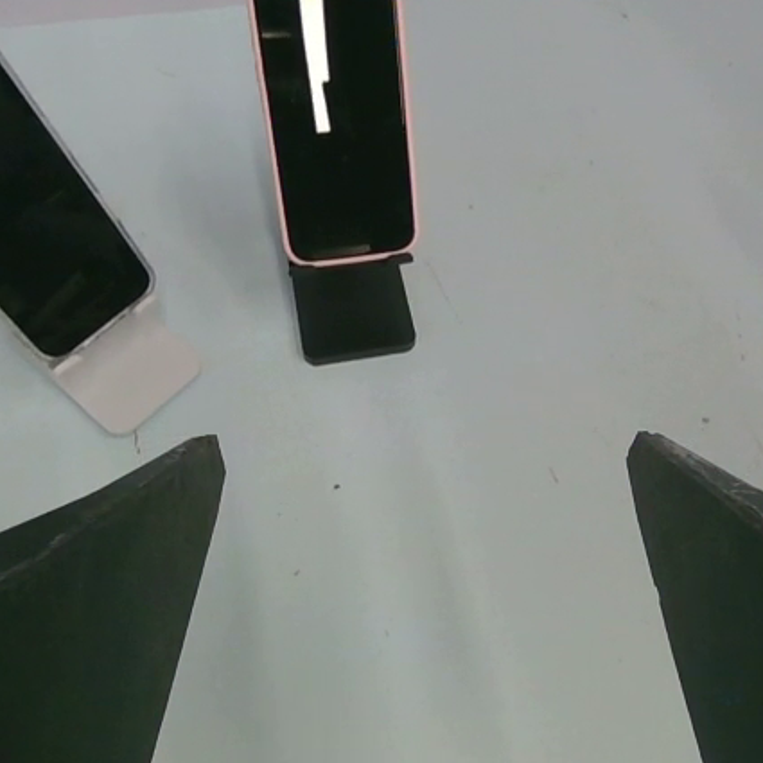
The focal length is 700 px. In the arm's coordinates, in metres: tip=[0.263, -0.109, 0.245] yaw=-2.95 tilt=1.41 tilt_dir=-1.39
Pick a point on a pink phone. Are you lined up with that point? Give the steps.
Pink phone: pixel (333, 110)
Where the gripper would land if lowered straight down: (400, 626)
Gap right in the picture ≈ -0.040 m
Gap up in the picture ≈ 0.230 m
Picture right, in the arm's axes = (cos(yaw), sin(yaw)) = (cos(-2.95), sin(-2.95)) = (-0.982, -0.190)
Picture up, in the arm's axes = (-sin(yaw), cos(yaw)) = (0.190, -0.982)
Move = gap right · picture right + gap up · picture up = -0.040 · (-0.982, -0.190) + 0.230 · (0.190, -0.982) = (0.083, -0.218) m
Goal = tip + move = (0.263, -0.109) + (0.083, -0.218) = (0.346, -0.327) m
Distance to move = √(0.083² + (-0.218)²) = 0.233 m
Lined up (within 0.02 m)? 0.233 ≥ 0.02, so no
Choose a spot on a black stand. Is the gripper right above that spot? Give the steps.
Black stand: pixel (356, 307)
Where the gripper would land if lowered straight down: (400, 626)
Gap right in the picture ≈ -0.031 m
Gap up in the picture ≈ 0.189 m
Picture right, in the arm's axes = (cos(yaw), sin(yaw)) = (cos(-2.95), sin(-2.95)) = (-0.982, -0.190)
Picture up, in the arm's axes = (-sin(yaw), cos(yaw)) = (0.190, -0.982)
Move = gap right · picture right + gap up · picture up = -0.031 · (-0.982, -0.190) + 0.189 · (0.190, -0.982) = (0.066, -0.180) m
Goal = tip + move = (0.263, -0.109) + (0.066, -0.180) = (0.329, -0.289) m
Distance to move = √(0.066² + (-0.180)²) = 0.192 m
Lined up (within 0.02 m)? 0.192 ≥ 0.02, so no
